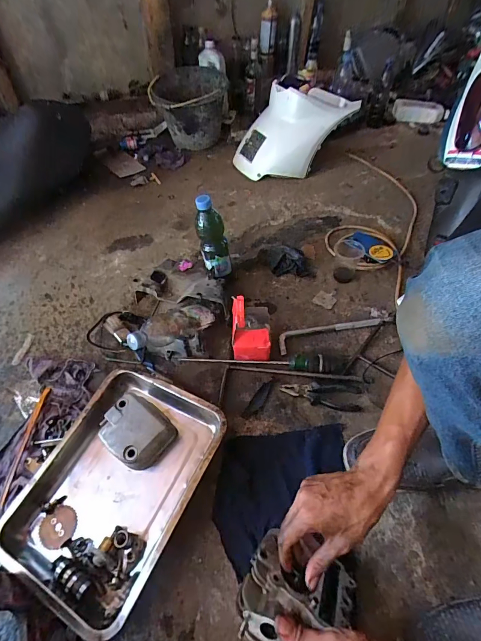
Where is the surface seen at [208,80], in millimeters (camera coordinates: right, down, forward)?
(-126, -941, 1356)

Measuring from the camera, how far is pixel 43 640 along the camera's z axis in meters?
0.493

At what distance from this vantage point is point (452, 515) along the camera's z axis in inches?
21.33

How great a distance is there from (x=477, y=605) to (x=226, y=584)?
33.5 centimetres

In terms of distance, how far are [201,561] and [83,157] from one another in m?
1.369

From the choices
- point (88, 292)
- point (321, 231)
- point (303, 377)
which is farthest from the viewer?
point (321, 231)

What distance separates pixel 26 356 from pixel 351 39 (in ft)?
5.103

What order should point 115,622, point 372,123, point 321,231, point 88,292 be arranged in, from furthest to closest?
1. point 372,123
2. point 321,231
3. point 88,292
4. point 115,622

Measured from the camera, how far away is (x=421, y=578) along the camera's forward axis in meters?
0.495

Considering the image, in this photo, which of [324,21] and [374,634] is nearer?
[374,634]

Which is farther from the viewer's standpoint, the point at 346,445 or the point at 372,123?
the point at 372,123

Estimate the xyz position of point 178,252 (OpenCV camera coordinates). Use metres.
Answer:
(-0.175, -0.193, 0.978)

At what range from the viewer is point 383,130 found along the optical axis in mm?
1378

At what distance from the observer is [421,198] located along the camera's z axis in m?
1.072

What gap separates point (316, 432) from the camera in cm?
63.4

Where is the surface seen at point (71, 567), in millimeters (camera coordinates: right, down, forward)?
(-256, 374, 523)

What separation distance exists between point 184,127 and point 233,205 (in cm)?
44.5

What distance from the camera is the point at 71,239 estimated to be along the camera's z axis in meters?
1.049

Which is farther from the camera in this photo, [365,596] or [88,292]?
[88,292]

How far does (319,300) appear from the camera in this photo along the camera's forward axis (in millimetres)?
850

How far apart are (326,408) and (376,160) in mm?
986

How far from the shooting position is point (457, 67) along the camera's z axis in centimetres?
150.9

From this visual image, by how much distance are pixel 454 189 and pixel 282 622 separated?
943mm
